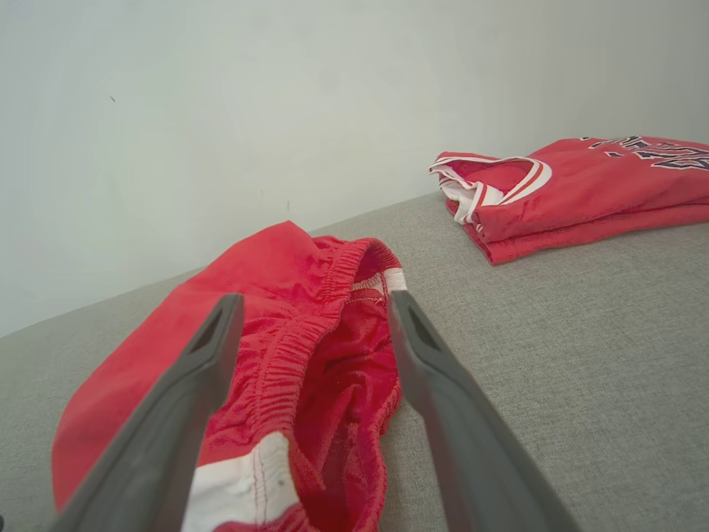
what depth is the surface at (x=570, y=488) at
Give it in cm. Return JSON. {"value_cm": 14.9}
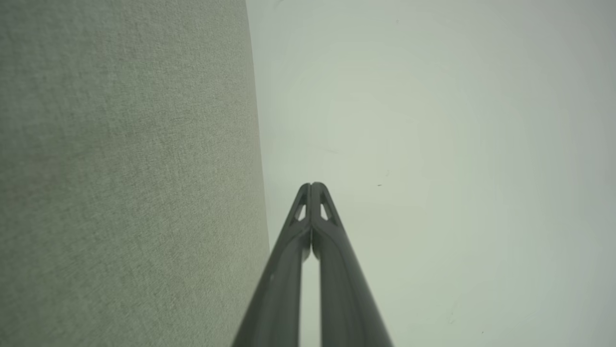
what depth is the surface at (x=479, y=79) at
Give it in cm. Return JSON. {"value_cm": 44.2}
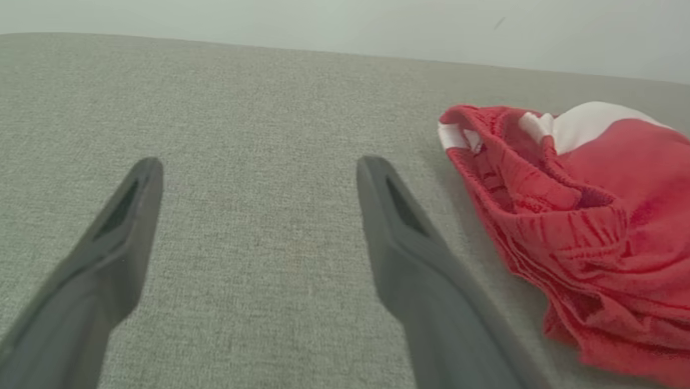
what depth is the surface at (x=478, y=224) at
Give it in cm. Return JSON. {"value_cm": 27.8}
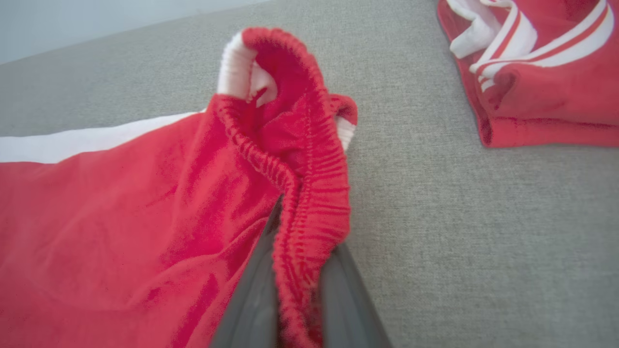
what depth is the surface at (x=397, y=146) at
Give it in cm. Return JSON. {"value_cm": 14.0}
